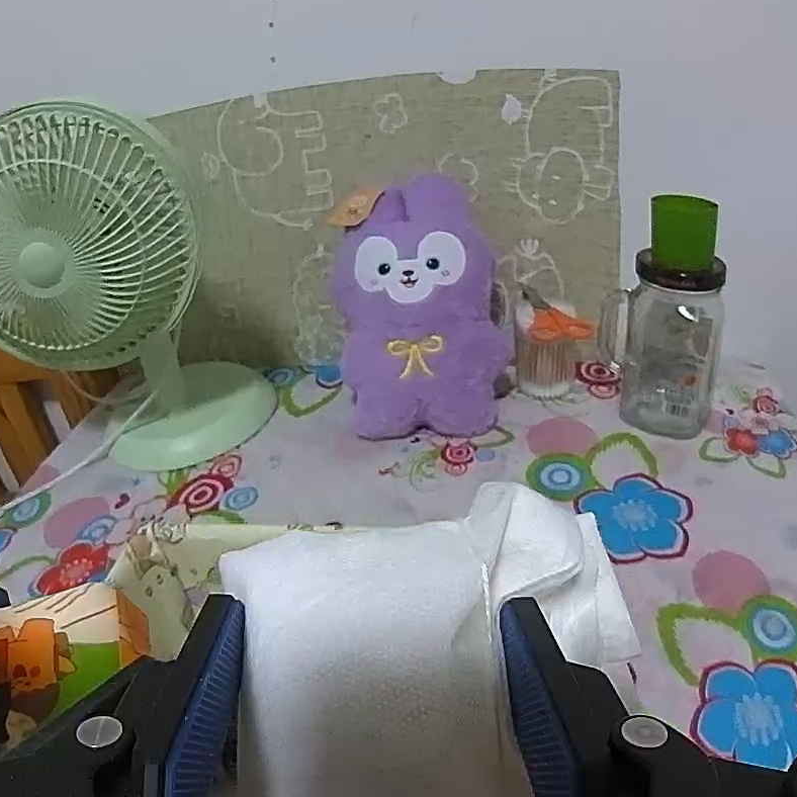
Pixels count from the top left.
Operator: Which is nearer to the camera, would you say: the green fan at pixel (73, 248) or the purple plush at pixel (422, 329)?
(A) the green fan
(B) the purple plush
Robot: (A) the green fan
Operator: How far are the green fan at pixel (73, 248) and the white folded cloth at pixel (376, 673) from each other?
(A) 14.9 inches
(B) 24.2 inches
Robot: (A) 14.9 inches
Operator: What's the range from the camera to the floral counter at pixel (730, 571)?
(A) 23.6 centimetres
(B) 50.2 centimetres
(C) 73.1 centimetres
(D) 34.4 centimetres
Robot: (D) 34.4 centimetres
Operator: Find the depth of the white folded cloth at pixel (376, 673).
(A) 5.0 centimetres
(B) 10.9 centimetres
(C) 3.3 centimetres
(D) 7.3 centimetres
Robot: (B) 10.9 centimetres
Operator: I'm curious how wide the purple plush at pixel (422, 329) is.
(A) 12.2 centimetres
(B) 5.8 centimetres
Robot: (A) 12.2 centimetres
